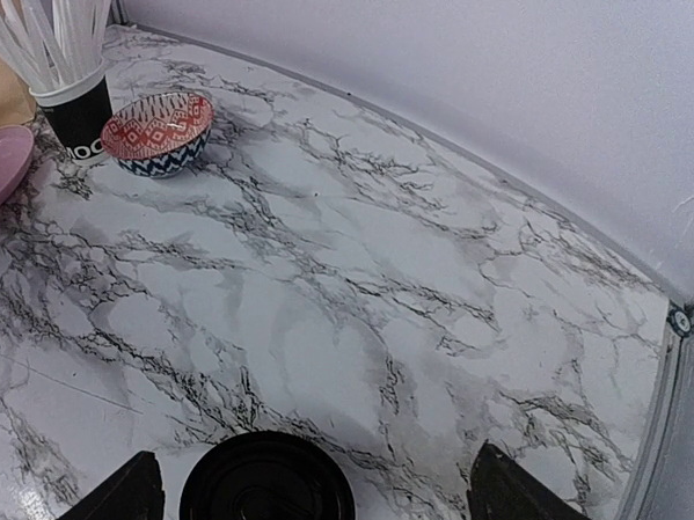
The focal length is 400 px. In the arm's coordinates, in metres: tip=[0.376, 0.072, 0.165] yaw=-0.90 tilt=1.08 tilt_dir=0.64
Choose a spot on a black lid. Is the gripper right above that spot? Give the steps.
Black lid: at (265, 495)
Spot straight below the gripper: (304, 505)
Offset right in the image ≈ -0.022 m
Offset up in the image ≈ 0.006 m
Image right, in the arm's axes = (cos(yaw), sin(yaw)) = (cos(-0.90), sin(-0.90)) = (0.622, -0.783)
Image up, in the arm's axes = (-sin(yaw), cos(yaw)) = (0.783, 0.622)
Move = offset right × image right + offset up × image up = -0.022 × (0.622, -0.783) + 0.006 × (0.783, 0.622) = (-0.009, 0.021) m
Goal = tip + move = (0.376, 0.072) + (-0.009, 0.021) = (0.367, 0.093) m
Length of the move = √((-0.009)² + 0.021²) = 0.023 m
Lined up (within 0.02 m)? 0.023 ≥ 0.02, so no
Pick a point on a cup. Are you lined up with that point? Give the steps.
Cup: at (77, 110)
Spot straight below the gripper: (304, 505)
Offset right in the image ≈ -0.235 m
Offset up in the image ≈ 0.323 m
Image right, in the arm's axes = (cos(yaw), sin(yaw)) = (cos(-0.90), sin(-0.90)) = (0.622, -0.783)
Image up, in the arm's axes = (-sin(yaw), cos(yaw)) = (0.783, 0.622)
Move = offset right × image right + offset up × image up = -0.235 × (0.622, -0.783) + 0.323 × (0.783, 0.622) = (0.107, 0.385) m
Goal = tip + move = (0.376, 0.072) + (0.107, 0.385) = (0.483, 0.457) m
Length of the move = √(0.107² + 0.385²) = 0.400 m
Lined up (within 0.02 m)? 0.400 ≥ 0.02, so no
